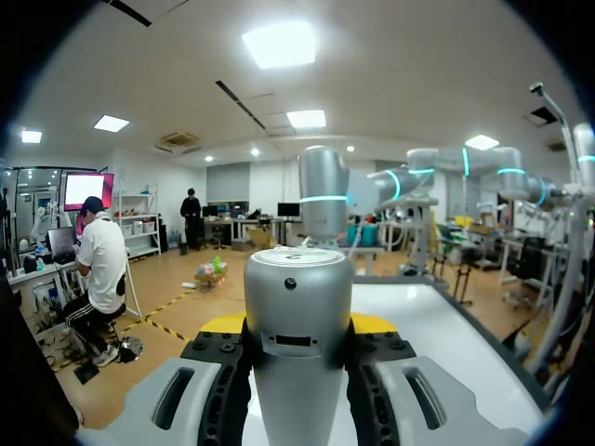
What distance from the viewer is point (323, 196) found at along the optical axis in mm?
384

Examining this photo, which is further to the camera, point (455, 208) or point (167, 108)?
point (455, 208)

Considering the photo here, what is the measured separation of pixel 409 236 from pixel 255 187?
4.23 m

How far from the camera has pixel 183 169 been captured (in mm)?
4716

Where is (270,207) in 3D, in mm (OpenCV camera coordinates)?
(-868, -608, 5245)

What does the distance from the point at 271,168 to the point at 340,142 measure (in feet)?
6.83

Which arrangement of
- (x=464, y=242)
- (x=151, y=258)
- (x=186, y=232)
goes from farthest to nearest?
(x=186, y=232)
(x=151, y=258)
(x=464, y=242)

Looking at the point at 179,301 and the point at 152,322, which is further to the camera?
the point at 179,301

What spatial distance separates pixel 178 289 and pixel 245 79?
9.315 ft

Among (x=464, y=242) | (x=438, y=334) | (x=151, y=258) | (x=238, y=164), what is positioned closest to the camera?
(x=438, y=334)

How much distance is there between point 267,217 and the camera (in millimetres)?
4954

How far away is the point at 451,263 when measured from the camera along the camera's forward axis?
313.5cm

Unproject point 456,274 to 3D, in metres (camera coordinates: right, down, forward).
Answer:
(2.695, 0.774, 2.595)

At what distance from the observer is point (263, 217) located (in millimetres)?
4948

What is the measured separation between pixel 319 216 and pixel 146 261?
4393mm

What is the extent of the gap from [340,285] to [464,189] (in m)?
5.30

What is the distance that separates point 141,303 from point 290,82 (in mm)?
3247

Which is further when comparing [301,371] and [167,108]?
[167,108]

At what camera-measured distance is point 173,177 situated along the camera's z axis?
4395 millimetres

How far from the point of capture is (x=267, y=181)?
520.0cm

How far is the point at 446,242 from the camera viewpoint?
6.463 feet

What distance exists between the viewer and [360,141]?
12.514 ft

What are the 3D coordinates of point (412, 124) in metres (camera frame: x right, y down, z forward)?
(1.936, -1.873, 2.707)
